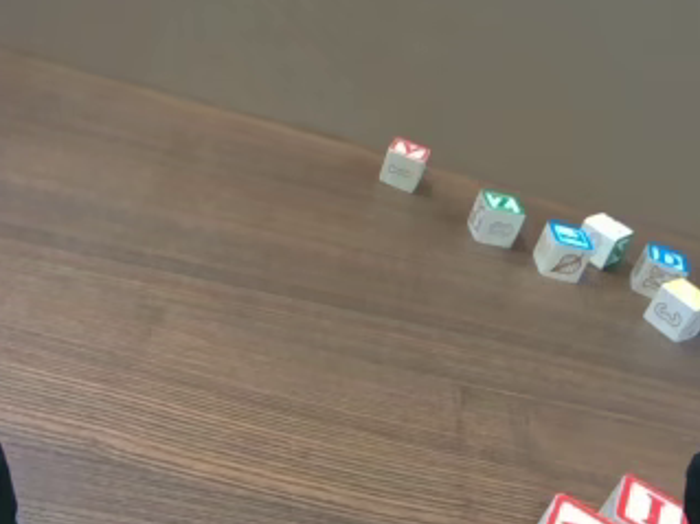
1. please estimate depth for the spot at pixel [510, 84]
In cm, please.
59 cm
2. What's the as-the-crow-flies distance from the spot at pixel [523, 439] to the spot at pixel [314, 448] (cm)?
11 cm
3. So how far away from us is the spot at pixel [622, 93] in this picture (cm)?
58 cm
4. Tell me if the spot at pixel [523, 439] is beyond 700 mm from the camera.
no
